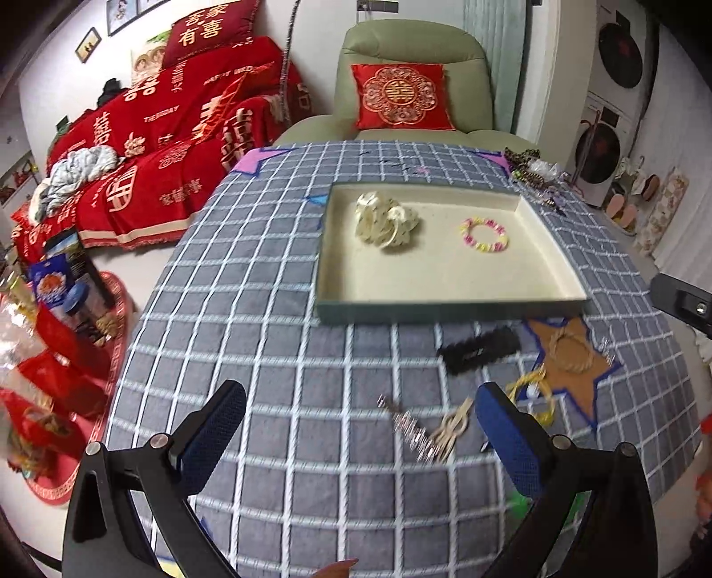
(1) distance from camera to the silver hairpin at (412, 429)?
Solution: 19.0 centimetres
(2) nearer the camera? the beige clip at (454, 429) or the black hair clip at (481, 351)
Solution: the beige clip
(3) Let me know the depth of the cream scrunchie at (385, 218).
Solution: 28.9 centimetres
(4) How far is the shallow cream tray at (552, 249) from me, looking through this camera?
Solution: 28.9 centimetres
(5) Guess how far the red-covered sofa at (169, 147) is from the lens.
Solution: 99.0 centimetres
(6) Which has the larger distance to the camera, the spot at (382, 183) or the red cushion at (401, 96)?
Solution: the red cushion at (401, 96)
(7) Let me know whether the spot at (322, 426) is farther from the camera than 50 centimetres.
Solution: no
(8) How far apart are the shallow cream tray at (552, 249) and the black hair clip at (481, 351) in real space, point to point?
Solution: 19.6 centimetres
